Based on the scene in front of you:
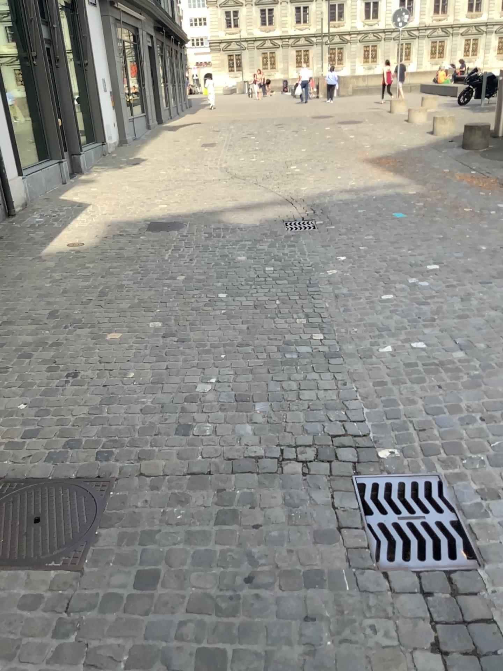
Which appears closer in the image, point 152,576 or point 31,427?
point 152,576

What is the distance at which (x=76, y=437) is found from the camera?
107 inches

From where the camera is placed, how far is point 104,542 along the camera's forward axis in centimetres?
208

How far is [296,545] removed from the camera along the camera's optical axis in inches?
80.4

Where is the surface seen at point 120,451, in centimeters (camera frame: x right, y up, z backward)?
(-61, -58, -262)

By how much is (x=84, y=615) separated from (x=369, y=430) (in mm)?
1516

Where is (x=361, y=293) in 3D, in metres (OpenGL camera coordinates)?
(0.88, 0.27, -4.38)

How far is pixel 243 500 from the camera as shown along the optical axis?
2.28 m

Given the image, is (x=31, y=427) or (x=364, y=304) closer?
(x=31, y=427)

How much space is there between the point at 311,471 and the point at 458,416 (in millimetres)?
838

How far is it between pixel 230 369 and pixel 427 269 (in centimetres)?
229

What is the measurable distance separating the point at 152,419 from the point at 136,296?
182 centimetres

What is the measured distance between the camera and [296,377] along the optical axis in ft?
10.5

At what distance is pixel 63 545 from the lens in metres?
2.08

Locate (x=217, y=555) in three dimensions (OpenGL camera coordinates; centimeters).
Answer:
(-12, -82, -201)

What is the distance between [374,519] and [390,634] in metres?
0.53

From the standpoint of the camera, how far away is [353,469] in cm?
246

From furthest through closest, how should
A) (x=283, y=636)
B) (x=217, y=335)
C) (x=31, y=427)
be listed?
(x=217, y=335) > (x=31, y=427) > (x=283, y=636)

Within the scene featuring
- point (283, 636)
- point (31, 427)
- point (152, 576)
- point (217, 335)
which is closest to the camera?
point (283, 636)

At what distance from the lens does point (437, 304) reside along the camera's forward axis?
4.04 m

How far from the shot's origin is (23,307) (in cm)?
435

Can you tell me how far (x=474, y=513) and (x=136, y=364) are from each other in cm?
207
